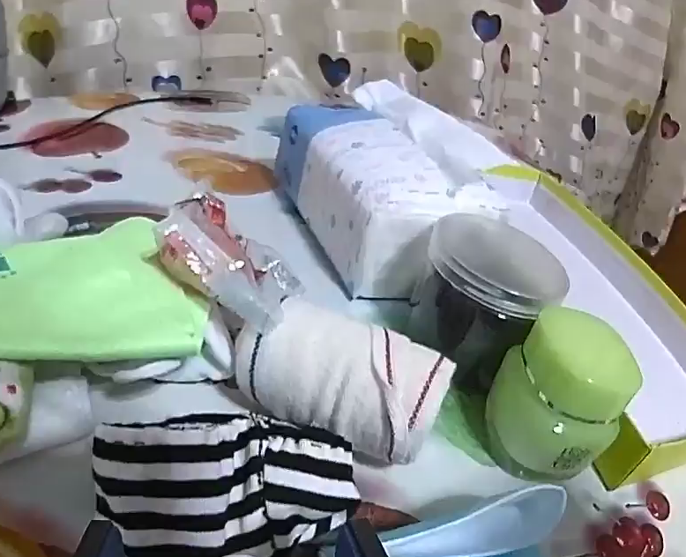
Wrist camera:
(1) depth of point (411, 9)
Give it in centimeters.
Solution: 70.7 cm
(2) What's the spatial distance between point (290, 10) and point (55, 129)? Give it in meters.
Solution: 0.382 m
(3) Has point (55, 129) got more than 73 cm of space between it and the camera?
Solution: nope
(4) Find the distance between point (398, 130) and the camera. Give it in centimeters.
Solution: 31.3 cm
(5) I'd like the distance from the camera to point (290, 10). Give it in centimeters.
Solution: 66.4 cm
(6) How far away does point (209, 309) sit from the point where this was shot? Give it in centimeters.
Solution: 19.4 cm
